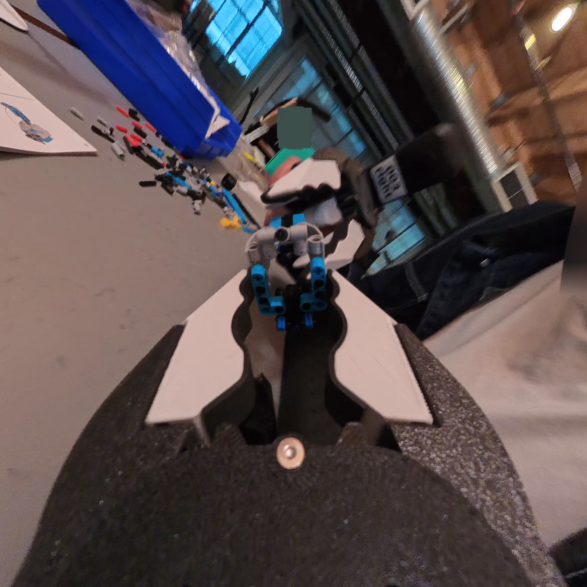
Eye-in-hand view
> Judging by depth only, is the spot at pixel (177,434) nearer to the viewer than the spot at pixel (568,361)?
yes
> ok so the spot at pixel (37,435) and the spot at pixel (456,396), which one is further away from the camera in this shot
the spot at pixel (37,435)
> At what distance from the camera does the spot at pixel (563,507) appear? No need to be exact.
about 17 cm
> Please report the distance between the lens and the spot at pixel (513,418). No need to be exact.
about 22 cm
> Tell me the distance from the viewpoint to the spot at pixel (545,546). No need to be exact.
about 17 cm
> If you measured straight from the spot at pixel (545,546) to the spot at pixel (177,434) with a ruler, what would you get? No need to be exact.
about 26 cm
